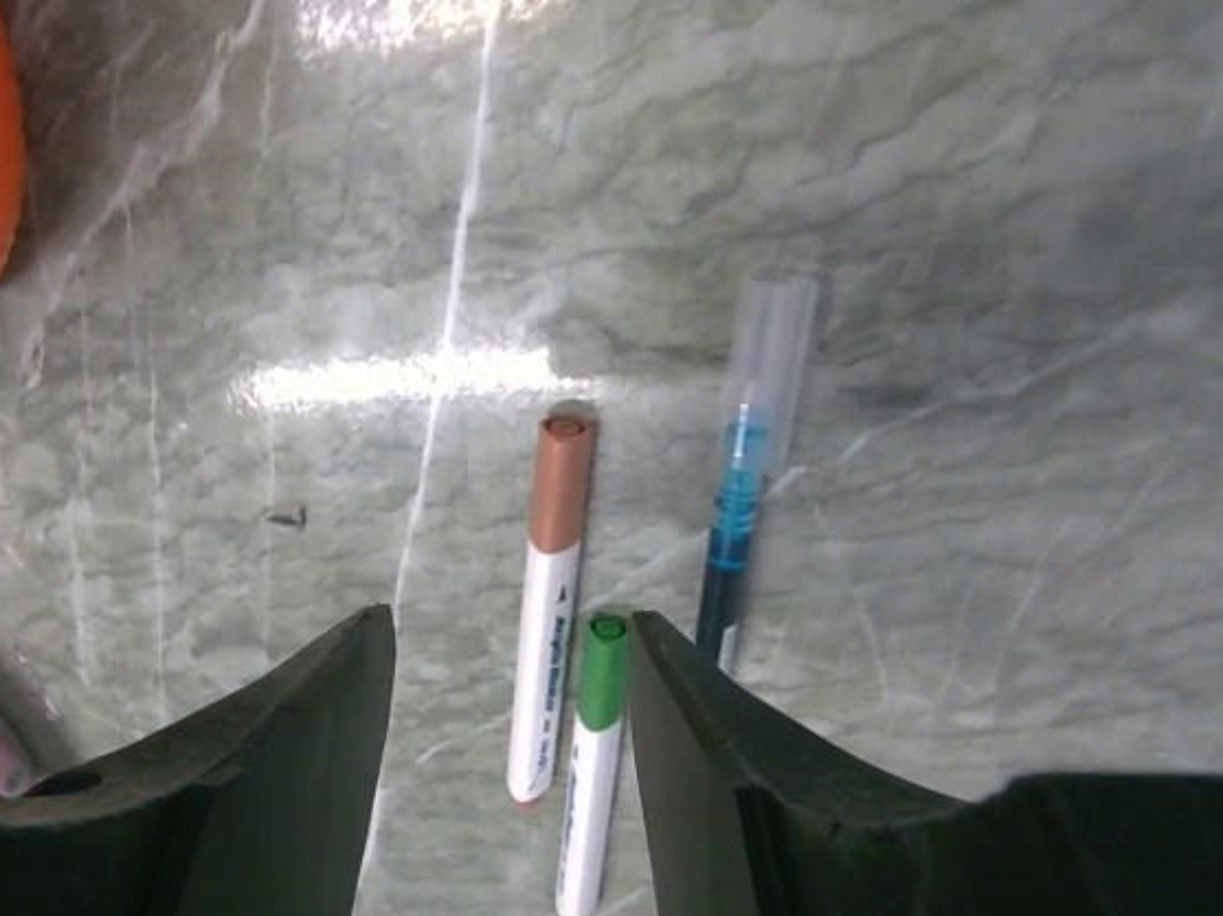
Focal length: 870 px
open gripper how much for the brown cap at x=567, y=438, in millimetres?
13

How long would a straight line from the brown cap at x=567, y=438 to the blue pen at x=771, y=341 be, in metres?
0.048

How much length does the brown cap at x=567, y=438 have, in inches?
1.3

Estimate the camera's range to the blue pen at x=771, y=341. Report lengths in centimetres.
17.1

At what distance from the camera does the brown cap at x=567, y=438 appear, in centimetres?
19.0

